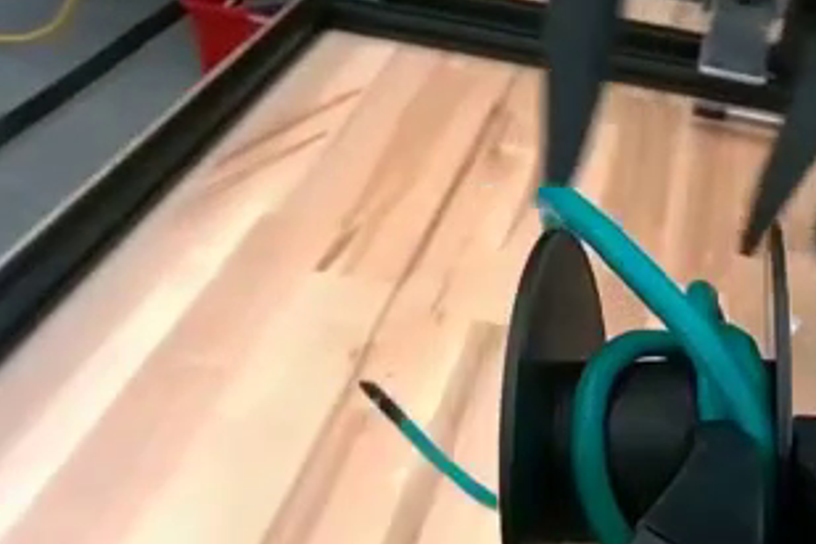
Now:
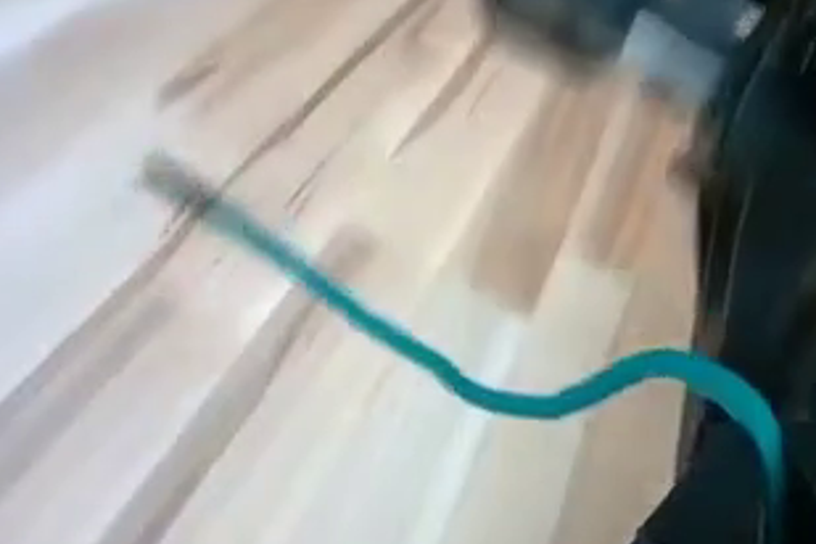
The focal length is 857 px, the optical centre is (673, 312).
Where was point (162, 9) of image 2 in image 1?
[305, 200]
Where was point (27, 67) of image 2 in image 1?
[229, 276]
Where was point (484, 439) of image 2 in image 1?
hidden
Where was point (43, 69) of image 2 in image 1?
[239, 274]
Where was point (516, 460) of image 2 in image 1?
hidden
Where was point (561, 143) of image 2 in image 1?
[637, 194]
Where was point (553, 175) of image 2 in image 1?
[636, 222]
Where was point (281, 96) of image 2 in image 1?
[406, 234]
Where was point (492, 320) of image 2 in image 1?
hidden
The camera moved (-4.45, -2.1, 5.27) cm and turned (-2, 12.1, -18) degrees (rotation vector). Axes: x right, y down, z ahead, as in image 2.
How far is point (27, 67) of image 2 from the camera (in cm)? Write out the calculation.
In image 1: (229, 276)
Lens distortion: too large to triangulate
Estimated depth ≈ 31.5 cm
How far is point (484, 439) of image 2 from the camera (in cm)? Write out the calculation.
In image 1: hidden, so can't triangulate
Estimated depth ≈ 32.2 cm
